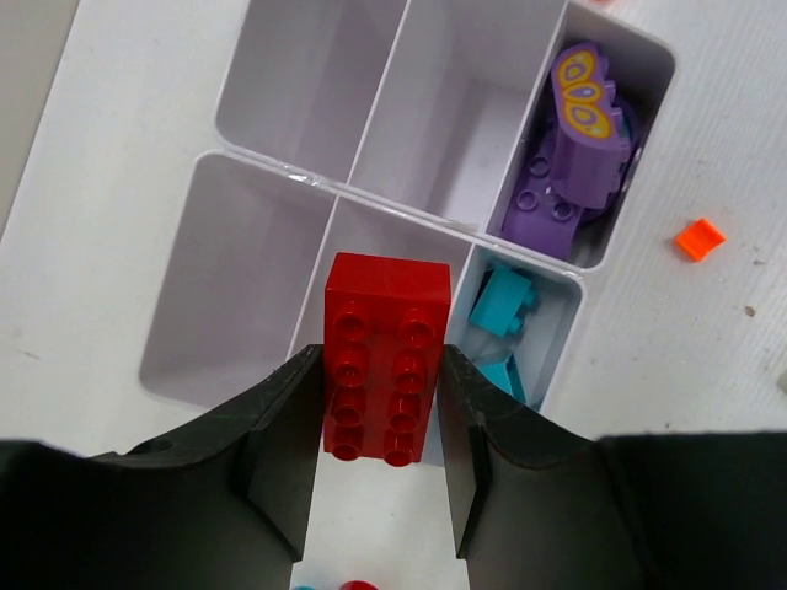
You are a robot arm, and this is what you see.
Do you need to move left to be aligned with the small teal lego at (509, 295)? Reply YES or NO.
NO

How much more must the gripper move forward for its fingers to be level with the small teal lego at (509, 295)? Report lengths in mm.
approx. 70 mm

